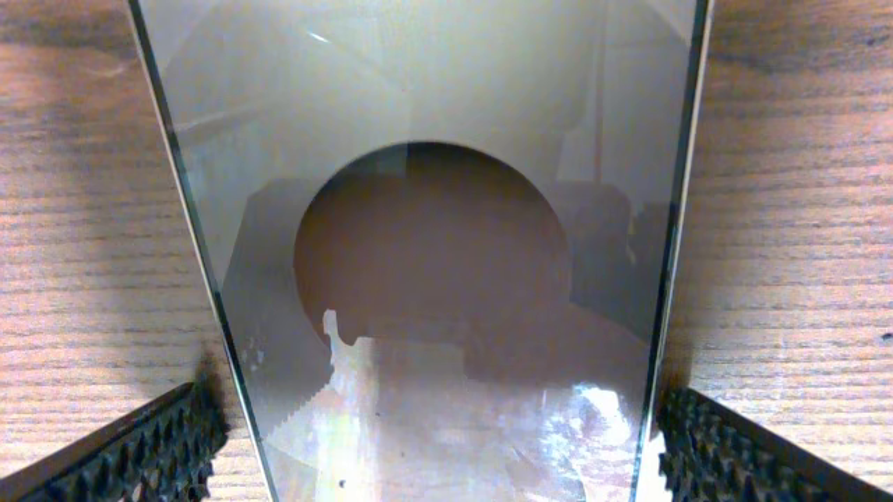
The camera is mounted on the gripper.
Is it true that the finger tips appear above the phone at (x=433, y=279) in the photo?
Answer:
No.
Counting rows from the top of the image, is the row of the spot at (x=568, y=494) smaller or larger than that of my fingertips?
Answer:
Larger.
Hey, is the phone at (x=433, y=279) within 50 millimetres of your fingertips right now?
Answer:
Yes.
